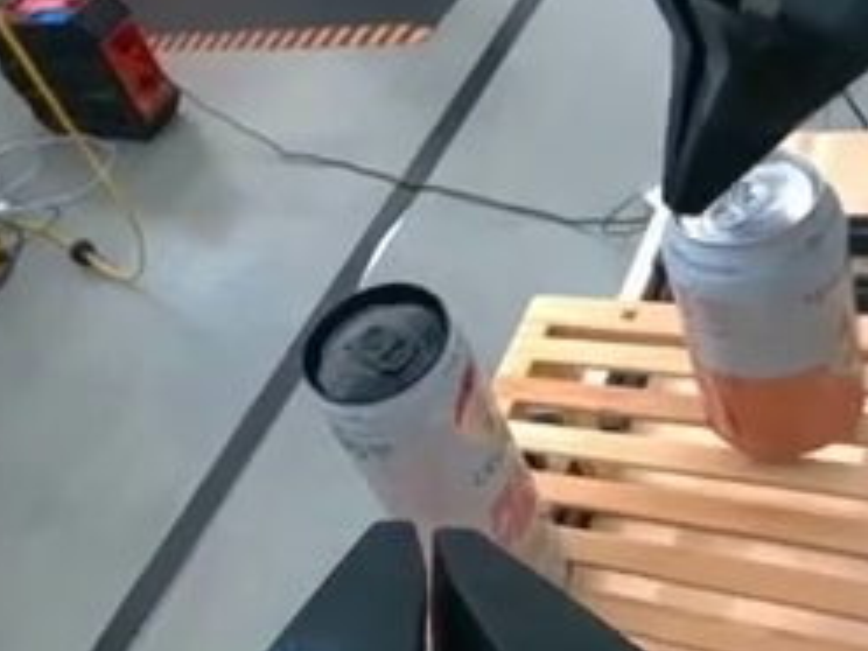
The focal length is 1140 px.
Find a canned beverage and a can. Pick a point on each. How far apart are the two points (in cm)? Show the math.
Canned beverage: at (757, 253), depth ≈ 41.3 cm
Can: at (393, 376), depth ≈ 37.9 cm
Difference across the image ≈ 14.2 cm
Depth difference = 41.3 − 37.9 = 3.4 cm
Total distance = √(difference across the image² + depth difference²) = √(14.2² + 3.4²) = 14.6 cm
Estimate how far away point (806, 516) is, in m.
0.453
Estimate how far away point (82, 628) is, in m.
1.990
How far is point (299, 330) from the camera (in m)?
2.312
